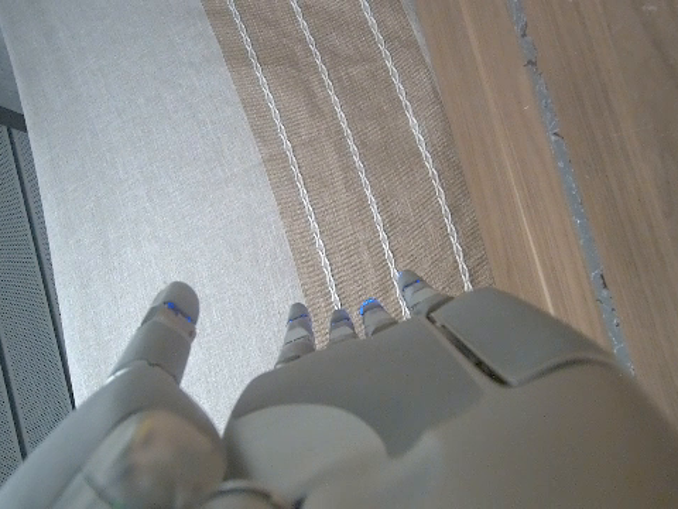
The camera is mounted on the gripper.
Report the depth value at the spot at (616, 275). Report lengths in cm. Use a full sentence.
The photo places the spot at (616, 275) at a depth of 23.5cm.
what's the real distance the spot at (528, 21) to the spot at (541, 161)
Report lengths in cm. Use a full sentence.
As the crow flies, the spot at (528, 21) to the spot at (541, 161) is 10.3cm.
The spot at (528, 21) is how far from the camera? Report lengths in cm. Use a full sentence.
The depth of the spot at (528, 21) is 25.8cm.
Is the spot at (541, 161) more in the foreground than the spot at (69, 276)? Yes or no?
Yes
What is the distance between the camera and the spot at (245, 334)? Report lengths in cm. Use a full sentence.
The estimated depth of the spot at (245, 334) from the camera is 55.7cm.
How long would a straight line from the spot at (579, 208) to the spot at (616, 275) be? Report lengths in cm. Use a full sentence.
The straight-line distance between the spot at (579, 208) and the spot at (616, 275) is 5.2cm.
